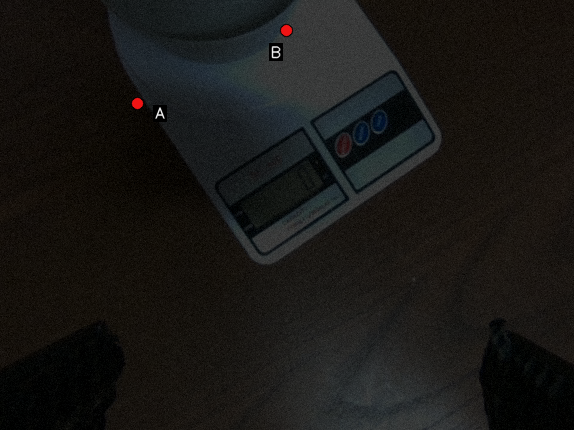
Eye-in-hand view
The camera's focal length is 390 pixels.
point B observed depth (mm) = 234
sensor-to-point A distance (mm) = 268
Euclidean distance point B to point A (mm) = 112
